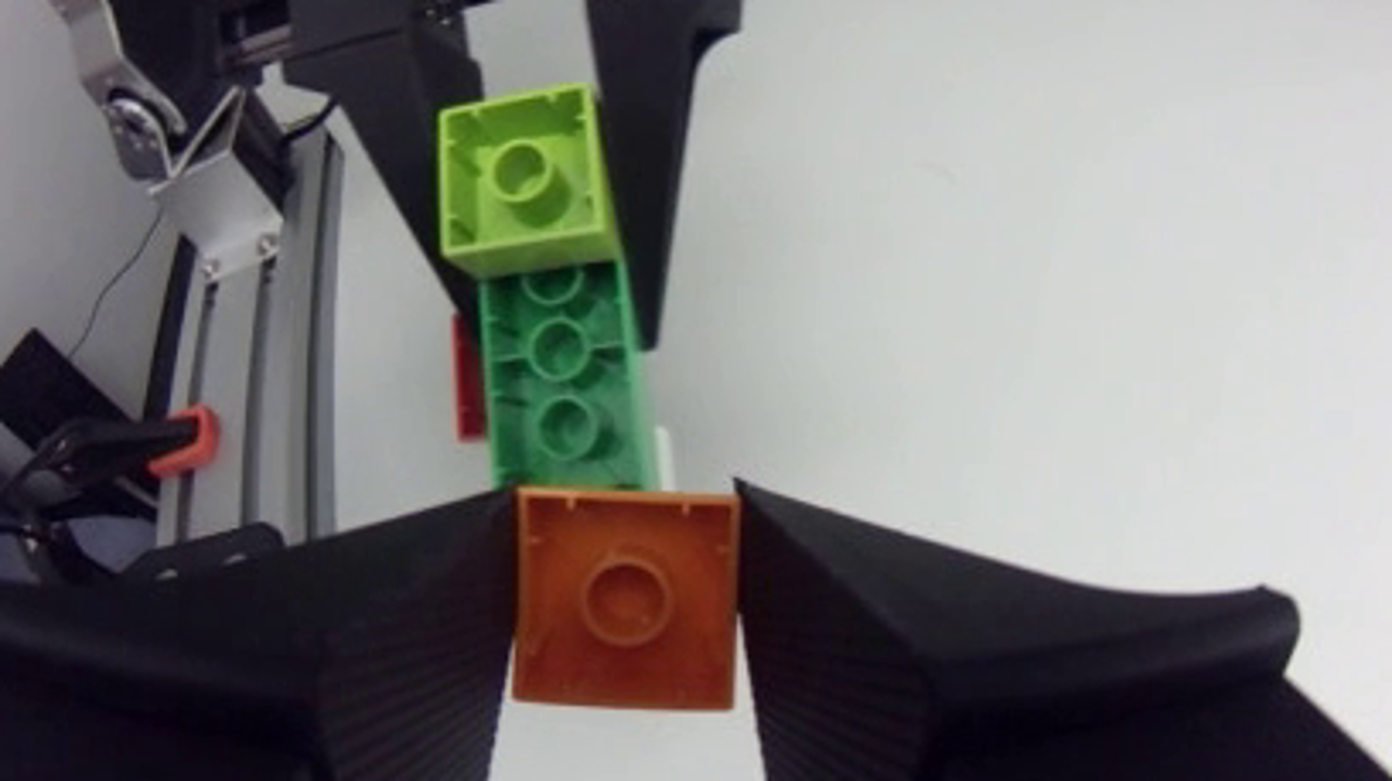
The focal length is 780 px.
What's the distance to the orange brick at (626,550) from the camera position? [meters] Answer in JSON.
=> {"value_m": 0.107}
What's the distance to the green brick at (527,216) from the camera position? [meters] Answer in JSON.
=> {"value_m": 0.148}
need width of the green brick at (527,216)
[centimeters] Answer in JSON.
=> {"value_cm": 3.1}
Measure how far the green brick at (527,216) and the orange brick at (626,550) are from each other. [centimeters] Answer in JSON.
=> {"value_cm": 6.9}
